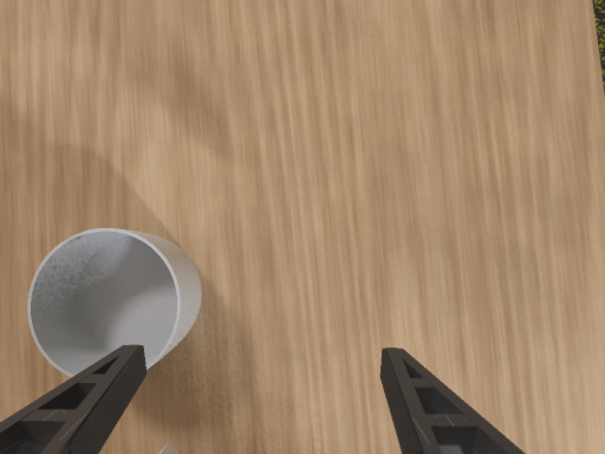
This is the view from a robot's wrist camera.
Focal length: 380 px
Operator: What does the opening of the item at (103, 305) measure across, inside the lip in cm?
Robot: 5 centimetres.
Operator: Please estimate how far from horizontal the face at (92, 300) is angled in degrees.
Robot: 0°.
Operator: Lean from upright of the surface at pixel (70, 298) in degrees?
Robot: 5°.
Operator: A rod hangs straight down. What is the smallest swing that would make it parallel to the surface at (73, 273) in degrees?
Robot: 4°.
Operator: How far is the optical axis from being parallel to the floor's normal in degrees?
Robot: 3°.
